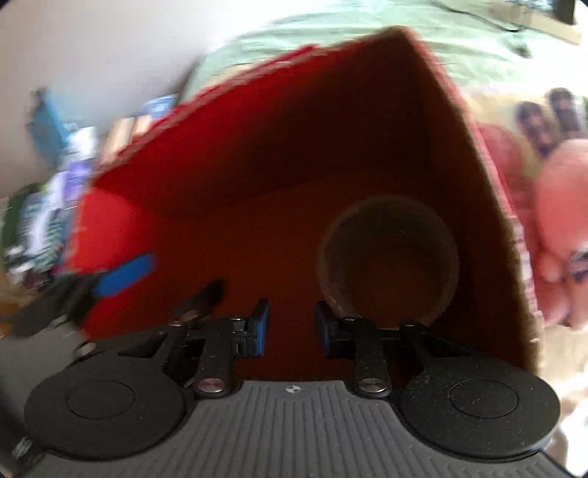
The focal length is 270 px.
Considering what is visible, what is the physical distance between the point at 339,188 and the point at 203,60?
444mm

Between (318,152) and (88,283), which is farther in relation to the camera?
(318,152)

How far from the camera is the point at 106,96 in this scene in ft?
1.754

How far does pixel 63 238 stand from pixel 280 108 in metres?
0.670

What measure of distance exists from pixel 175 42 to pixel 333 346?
0.637 metres

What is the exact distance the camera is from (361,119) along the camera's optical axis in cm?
17.5

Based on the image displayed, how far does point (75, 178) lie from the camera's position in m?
0.546

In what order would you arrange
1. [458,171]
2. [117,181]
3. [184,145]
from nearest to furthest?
1. [458,171]
2. [184,145]
3. [117,181]

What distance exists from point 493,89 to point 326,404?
0.320 meters

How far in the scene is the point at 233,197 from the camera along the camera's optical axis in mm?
271

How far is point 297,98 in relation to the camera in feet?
0.516

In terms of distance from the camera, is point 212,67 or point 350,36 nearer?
point 350,36

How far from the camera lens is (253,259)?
0.838 ft

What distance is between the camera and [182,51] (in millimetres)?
464

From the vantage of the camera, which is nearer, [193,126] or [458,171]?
[458,171]

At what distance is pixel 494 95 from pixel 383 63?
0.178m

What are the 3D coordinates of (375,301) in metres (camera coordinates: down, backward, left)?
(0.045, -0.186, -0.058)

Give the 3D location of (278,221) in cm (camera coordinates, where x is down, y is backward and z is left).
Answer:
(-1.6, -25.6, 1.5)

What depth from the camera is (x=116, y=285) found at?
0.565 ft

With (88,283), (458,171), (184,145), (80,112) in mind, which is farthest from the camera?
(80,112)

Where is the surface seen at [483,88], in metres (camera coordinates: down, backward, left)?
(-0.159, -0.207, -0.202)

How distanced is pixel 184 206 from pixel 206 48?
1.395 feet

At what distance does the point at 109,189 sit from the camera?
225 mm
